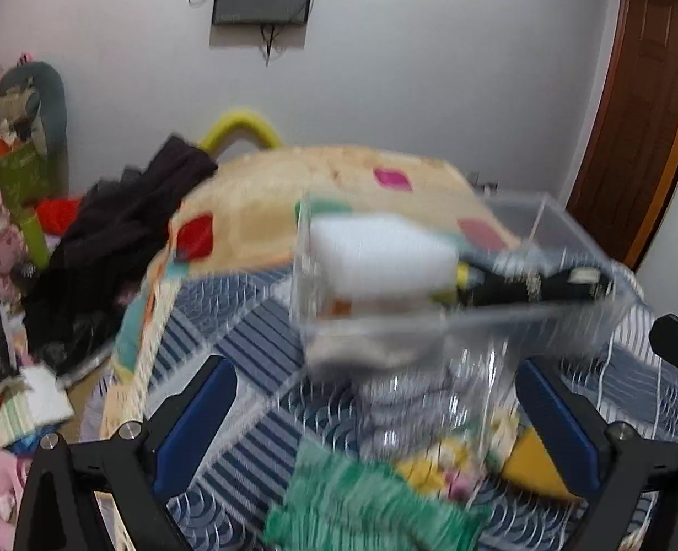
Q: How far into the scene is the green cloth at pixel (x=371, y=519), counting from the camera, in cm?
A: Looks like 14.1 cm.
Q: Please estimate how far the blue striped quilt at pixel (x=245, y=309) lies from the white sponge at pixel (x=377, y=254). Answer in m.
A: Estimated: 0.139 m.
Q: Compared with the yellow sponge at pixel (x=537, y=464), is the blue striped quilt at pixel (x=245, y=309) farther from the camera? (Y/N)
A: Y
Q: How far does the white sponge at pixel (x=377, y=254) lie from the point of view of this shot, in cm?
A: 19.4 cm or so.
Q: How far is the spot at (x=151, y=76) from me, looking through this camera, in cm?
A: Depth: 111.6 cm.
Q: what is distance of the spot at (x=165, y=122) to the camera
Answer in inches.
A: Its depth is about 49.6 in.
